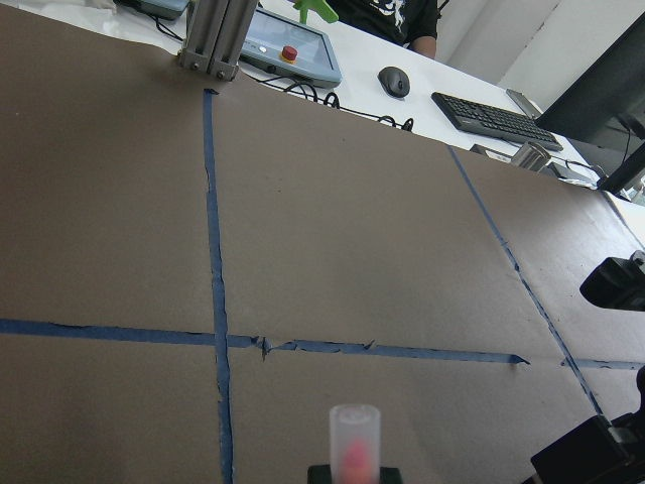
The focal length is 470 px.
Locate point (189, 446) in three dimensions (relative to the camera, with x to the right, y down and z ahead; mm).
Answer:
(-82, 124, 287)

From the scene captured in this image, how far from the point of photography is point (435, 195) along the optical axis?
639mm

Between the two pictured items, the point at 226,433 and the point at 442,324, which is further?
the point at 442,324

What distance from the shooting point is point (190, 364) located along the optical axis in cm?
32.3

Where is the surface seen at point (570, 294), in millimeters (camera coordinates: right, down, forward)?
(327, 66, 618)

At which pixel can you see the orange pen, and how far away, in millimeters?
[355, 444], 141 millimeters

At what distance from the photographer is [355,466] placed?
5.54 inches

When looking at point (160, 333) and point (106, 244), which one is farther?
point (106, 244)

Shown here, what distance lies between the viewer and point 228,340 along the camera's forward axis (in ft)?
1.145

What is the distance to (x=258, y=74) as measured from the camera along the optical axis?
2.835 ft

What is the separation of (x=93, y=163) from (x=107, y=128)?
5.5cm

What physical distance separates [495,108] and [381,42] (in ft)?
1.200

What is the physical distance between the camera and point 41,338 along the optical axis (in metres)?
0.292

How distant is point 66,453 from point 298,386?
154 millimetres

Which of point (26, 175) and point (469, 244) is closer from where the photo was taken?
point (26, 175)

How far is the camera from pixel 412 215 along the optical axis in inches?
22.81

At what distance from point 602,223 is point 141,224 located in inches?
31.28

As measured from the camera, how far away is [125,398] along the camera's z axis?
0.290 m
